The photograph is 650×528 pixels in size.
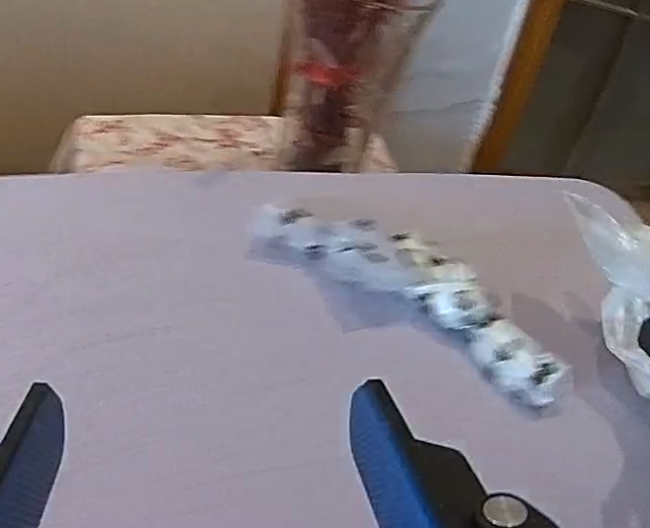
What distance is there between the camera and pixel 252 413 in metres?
0.213

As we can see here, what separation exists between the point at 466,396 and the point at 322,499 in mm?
77

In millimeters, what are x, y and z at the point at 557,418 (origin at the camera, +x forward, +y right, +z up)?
(241, 101, -65)

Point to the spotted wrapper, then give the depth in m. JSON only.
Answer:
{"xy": [412, 283], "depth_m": 0.255}

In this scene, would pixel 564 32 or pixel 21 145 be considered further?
pixel 564 32

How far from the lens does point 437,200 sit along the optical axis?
0.329 meters

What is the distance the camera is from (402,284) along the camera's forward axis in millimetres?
255

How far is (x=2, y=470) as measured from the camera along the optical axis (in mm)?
79

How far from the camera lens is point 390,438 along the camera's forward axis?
0.328 feet

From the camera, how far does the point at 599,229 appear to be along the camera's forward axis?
23.9 centimetres

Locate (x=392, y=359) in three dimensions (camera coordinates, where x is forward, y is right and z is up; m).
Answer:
(0.245, 0.028, -0.038)

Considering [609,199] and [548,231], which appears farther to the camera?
[609,199]

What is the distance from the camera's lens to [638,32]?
1.270m

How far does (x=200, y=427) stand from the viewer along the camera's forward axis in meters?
0.204

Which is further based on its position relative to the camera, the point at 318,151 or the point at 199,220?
the point at 318,151

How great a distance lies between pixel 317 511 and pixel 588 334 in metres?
0.166

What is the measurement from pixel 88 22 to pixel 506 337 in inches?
27.00

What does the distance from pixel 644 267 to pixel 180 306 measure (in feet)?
0.634
